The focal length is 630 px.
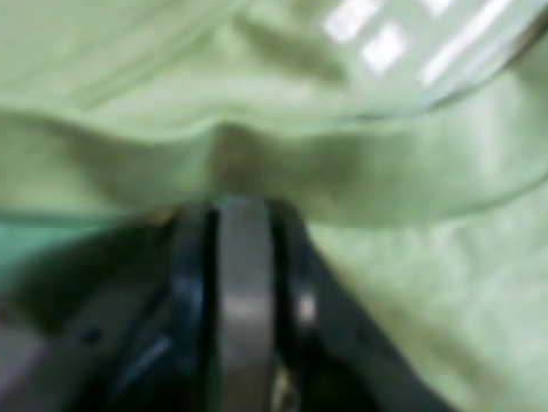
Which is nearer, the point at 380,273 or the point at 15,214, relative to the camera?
the point at 15,214

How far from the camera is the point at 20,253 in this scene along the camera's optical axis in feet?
0.374

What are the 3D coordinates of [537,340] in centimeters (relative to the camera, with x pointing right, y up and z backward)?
(7.3, -3.7, -17.4)

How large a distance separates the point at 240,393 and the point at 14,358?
0.194ft

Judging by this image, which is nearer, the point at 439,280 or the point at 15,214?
the point at 15,214

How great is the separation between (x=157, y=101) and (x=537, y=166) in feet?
0.355

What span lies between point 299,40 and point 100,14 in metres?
0.045

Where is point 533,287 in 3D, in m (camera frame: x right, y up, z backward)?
(0.072, -0.023, -0.175)

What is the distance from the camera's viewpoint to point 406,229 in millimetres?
161

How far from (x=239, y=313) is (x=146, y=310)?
0.045 ft

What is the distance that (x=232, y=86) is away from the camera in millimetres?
142

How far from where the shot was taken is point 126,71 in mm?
133

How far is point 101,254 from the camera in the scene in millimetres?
117

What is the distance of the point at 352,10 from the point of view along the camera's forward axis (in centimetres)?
15.6

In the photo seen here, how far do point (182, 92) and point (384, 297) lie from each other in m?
0.069

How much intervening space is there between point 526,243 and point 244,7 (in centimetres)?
9.9

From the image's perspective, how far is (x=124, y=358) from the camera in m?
0.079

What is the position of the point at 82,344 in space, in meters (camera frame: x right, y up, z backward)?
(-0.026, -0.019, -0.081)

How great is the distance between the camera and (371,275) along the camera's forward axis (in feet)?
0.507

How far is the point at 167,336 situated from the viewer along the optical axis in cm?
8.6

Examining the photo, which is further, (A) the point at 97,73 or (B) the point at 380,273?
(B) the point at 380,273
